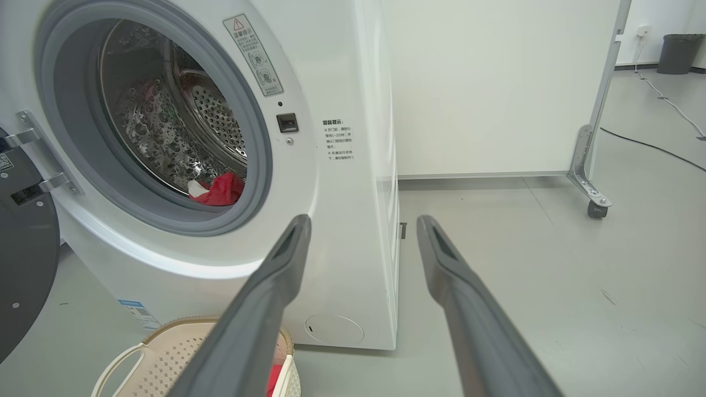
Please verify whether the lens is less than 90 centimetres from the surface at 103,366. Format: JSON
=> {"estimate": true}
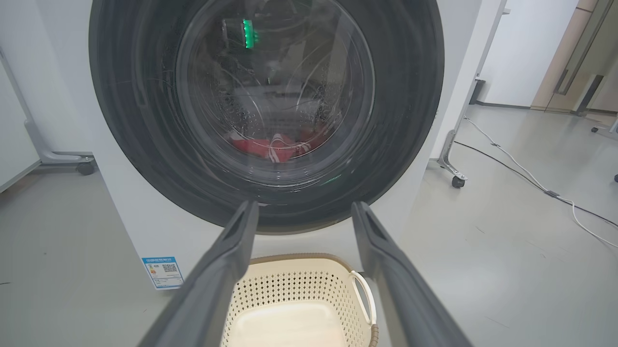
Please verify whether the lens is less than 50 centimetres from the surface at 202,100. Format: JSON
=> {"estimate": true}
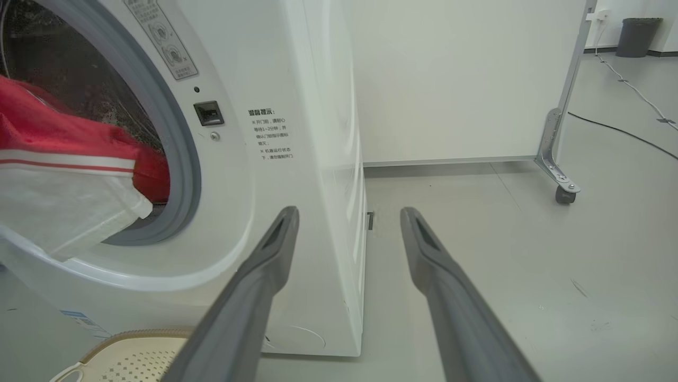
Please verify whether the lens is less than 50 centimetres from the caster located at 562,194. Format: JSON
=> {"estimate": false}
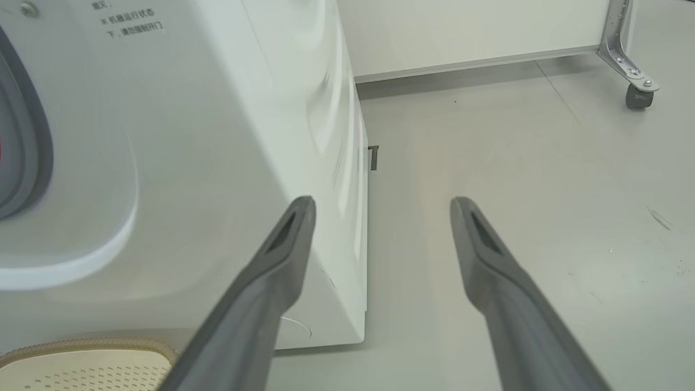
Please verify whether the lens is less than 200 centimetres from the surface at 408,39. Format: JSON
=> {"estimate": true}
